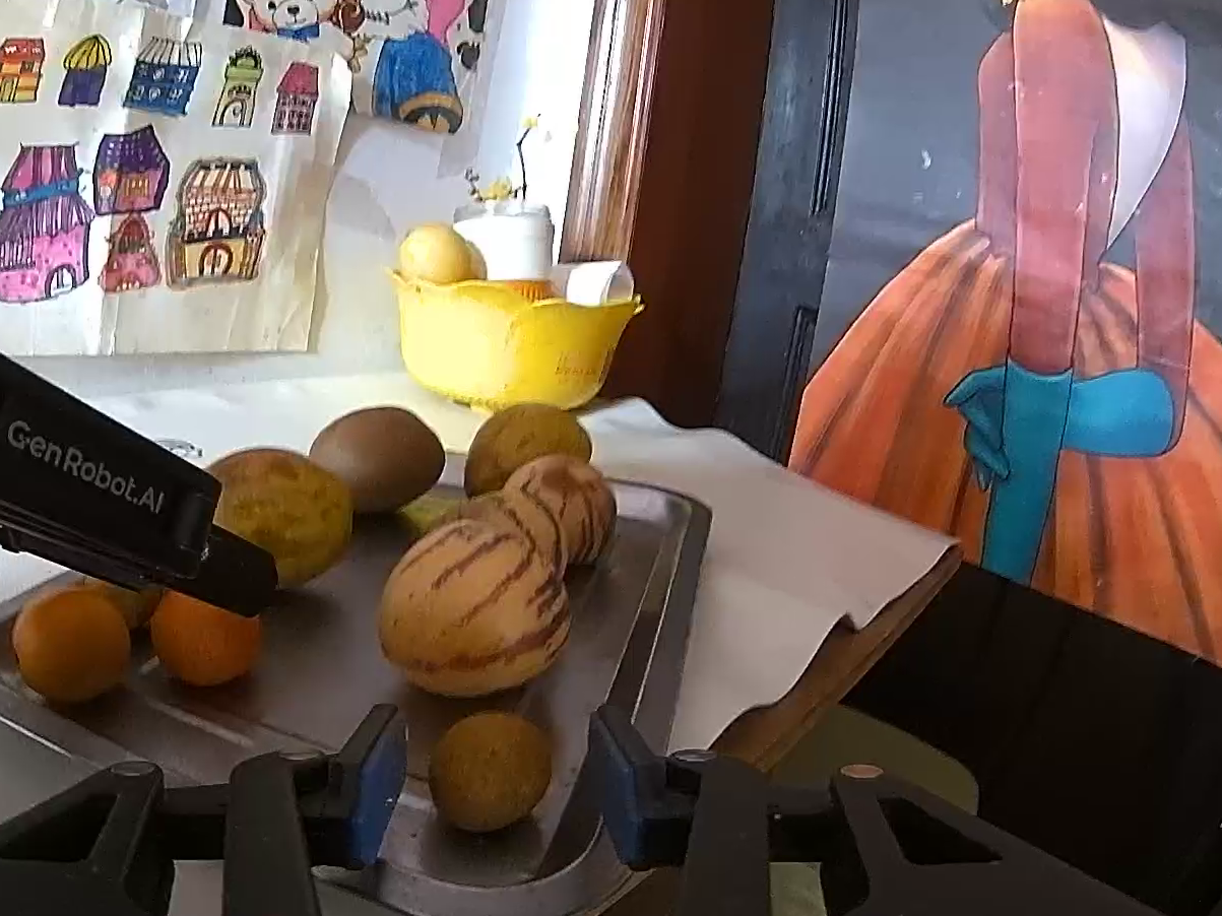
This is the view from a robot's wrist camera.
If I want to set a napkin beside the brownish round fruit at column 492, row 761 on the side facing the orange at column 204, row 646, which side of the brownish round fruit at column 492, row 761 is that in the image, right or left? Left.
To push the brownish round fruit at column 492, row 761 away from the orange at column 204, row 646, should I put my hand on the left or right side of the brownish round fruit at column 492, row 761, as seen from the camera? Left.
